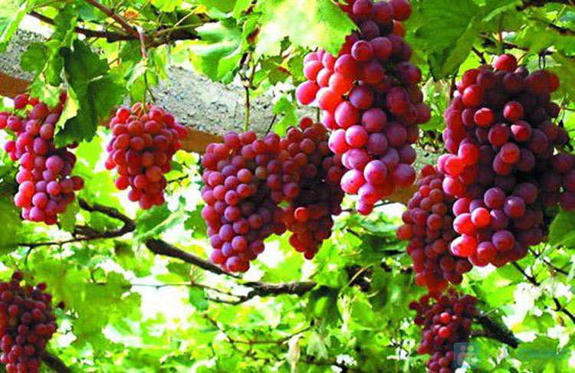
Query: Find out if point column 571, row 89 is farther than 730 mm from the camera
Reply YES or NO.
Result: YES
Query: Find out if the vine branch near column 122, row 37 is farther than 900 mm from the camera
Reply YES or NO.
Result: YES
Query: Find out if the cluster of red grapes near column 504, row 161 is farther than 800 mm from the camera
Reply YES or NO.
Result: YES
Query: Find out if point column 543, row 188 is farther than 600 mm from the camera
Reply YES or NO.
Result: YES
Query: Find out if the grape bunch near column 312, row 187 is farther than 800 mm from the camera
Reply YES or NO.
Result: YES
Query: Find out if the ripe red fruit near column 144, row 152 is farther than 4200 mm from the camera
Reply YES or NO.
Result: NO
